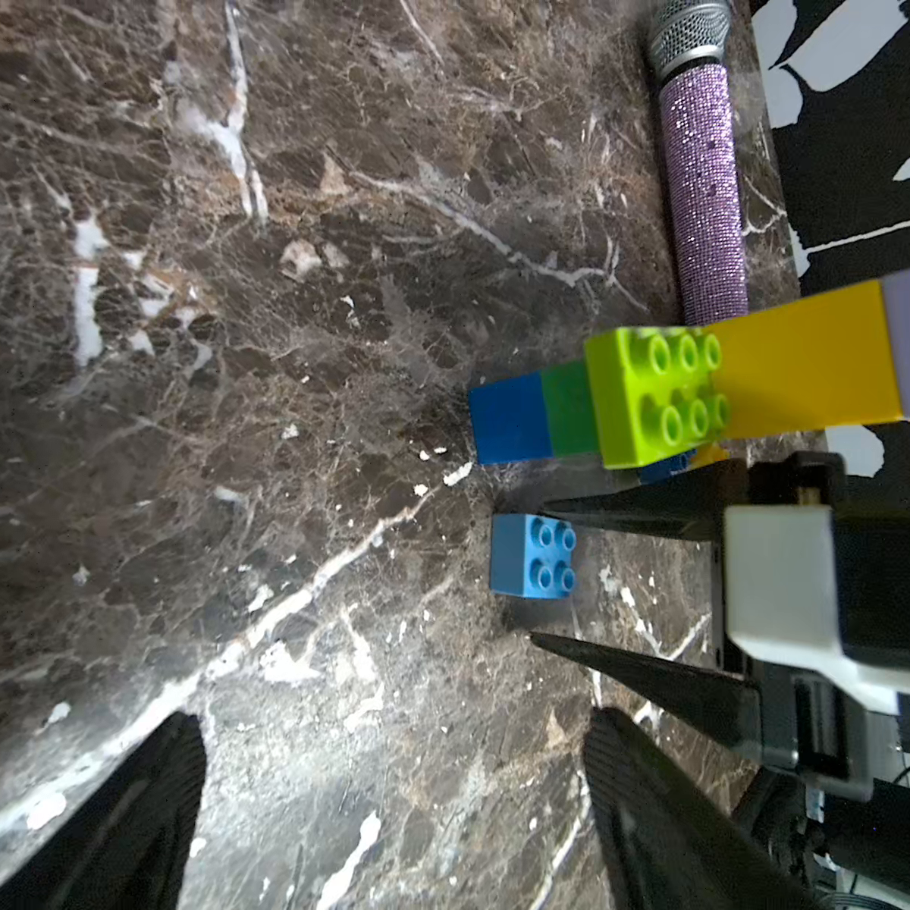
**Is it a move to the right to line the TCP up with the glittery pink microphone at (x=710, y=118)? Answer yes or no.**
Yes.

**Is it a move to the right to line the TCP up with the yellow brick at (x=806, y=374)? Answer yes or no.**
Yes.

**Is it a move to the right to line the TCP up with the green toy block at (x=660, y=409)? Answer yes or no.**
Yes.

**Give the along-axis distance from the fingertip plane to the green toy block at (x=660, y=409).**
5.4 cm.

**What's the distance from my viewpoint to the yellow brick at (x=806, y=374)?**
13.1 cm.

**I'd like the distance from the camera to the glittery pink microphone.**
34.1 cm.

